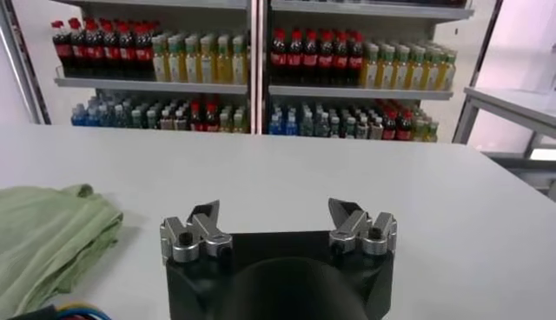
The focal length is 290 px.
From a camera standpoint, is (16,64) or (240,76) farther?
(16,64)

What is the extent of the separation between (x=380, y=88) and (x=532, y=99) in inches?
21.62

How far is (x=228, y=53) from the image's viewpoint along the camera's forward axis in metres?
1.298

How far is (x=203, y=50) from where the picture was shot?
1280 mm

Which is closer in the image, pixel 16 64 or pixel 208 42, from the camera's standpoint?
pixel 208 42

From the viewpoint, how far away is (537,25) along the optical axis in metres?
1.696

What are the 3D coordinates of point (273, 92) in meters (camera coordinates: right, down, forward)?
(-0.037, -0.315, 1.312)

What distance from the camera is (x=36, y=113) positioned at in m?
1.945

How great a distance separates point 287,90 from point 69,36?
3.244 feet

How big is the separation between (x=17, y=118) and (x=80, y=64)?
1.115 metres

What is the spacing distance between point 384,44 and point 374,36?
0.251 metres

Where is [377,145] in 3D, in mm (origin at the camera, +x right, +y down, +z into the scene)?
(188, -30, 555)

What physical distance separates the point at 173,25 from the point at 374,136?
1.177 meters

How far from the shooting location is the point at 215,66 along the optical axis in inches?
51.92

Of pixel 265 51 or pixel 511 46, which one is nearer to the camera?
pixel 265 51

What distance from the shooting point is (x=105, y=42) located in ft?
4.102

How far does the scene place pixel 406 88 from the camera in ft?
4.334

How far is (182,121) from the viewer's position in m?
1.389

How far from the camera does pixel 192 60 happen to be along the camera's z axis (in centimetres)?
129.3

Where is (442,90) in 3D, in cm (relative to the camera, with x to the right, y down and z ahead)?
(74.7, -32.9, 130.8)

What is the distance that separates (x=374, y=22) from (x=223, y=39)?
791mm
